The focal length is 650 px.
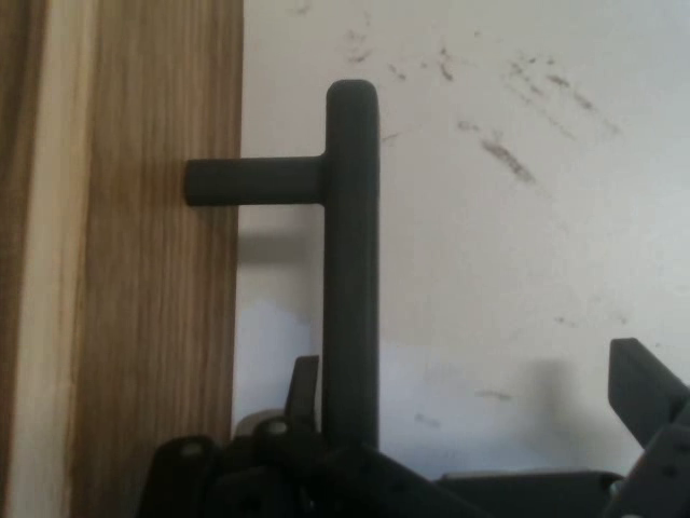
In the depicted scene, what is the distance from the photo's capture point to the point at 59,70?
0.14 m

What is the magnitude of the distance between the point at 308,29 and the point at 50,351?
17.4cm

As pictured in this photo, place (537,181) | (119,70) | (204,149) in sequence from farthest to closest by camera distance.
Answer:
(537,181)
(204,149)
(119,70)

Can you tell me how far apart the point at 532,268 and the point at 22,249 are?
6.66 inches

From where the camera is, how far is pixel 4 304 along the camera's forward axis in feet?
0.40

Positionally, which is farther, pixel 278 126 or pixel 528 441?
pixel 278 126

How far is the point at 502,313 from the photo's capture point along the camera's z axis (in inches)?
9.24

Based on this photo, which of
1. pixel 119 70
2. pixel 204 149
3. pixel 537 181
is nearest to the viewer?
pixel 119 70

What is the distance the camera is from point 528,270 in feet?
0.77

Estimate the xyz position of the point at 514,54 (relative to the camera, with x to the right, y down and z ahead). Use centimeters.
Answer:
(6.4, -7.7, 24.7)

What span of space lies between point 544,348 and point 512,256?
0.03m

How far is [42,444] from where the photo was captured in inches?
5.06

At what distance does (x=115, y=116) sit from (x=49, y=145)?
2.8 centimetres

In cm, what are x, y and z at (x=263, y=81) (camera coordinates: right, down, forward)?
(-3.3, -7.0, 25.9)

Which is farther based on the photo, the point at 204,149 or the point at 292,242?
the point at 292,242

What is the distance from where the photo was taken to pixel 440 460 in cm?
23.1

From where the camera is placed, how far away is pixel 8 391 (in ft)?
0.40

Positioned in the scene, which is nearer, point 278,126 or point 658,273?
point 658,273

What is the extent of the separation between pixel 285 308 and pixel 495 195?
8.9 cm

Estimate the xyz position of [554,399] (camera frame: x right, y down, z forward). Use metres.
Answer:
(0.073, 0.049, 0.229)

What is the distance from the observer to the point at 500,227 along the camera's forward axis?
239mm

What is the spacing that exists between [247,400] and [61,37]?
148mm

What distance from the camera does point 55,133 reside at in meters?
0.13
